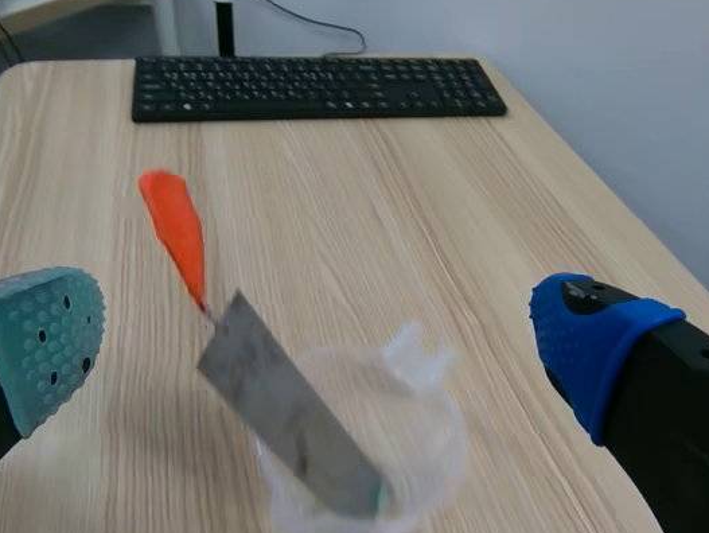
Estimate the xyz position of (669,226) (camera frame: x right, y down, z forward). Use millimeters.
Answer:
(444, -56, 729)

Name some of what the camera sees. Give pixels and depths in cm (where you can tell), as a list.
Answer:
- black keyboard (318, 88): 59.0 cm
- clear beaker (428, 460)
- strip (291, 411)

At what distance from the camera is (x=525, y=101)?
0.653 m

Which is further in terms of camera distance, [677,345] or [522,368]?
[522,368]

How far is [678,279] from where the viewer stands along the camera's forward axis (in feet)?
1.460

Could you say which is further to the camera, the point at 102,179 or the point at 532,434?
the point at 102,179

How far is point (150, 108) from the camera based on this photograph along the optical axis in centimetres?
53.3

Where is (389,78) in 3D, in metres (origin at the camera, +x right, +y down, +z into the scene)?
(0.041, -0.220, 0.620)

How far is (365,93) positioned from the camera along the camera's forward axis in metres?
0.595

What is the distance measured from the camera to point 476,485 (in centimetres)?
30.2

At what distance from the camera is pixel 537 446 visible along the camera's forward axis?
32.3 centimetres

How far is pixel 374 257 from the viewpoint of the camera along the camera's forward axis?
0.429 metres

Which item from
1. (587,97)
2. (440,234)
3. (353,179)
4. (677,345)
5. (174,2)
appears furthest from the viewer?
(174,2)

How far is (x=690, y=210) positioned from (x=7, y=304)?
2.653 feet

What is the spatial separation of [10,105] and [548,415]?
1.880 feet

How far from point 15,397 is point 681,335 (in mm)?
108

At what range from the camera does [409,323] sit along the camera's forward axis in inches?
15.12

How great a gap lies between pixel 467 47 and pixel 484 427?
22.32 inches
